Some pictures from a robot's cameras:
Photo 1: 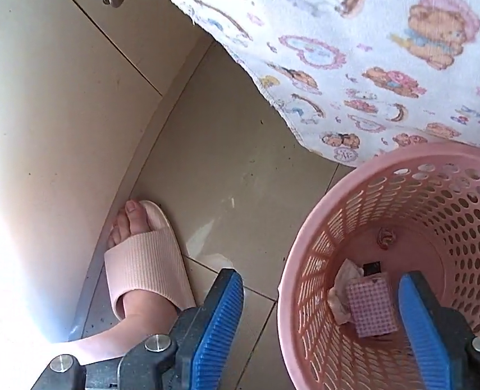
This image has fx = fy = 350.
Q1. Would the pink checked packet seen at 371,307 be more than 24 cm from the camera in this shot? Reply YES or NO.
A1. YES

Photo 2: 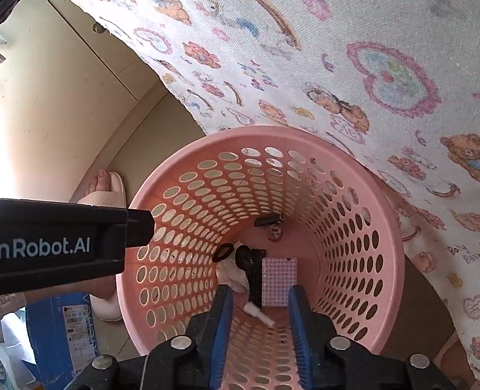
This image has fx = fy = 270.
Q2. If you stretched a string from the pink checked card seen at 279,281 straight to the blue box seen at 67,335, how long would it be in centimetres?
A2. Close to 39.0 cm.

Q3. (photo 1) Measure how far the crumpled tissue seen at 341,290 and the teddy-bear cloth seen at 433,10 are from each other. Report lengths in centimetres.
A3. It's about 37.9 cm.

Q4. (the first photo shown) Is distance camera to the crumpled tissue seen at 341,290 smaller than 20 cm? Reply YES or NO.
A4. NO

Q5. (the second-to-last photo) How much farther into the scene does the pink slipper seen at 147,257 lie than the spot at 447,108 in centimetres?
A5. 26.6 cm farther.

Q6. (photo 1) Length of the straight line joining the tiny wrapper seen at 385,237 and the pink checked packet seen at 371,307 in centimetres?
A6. They're about 9.3 cm apart.

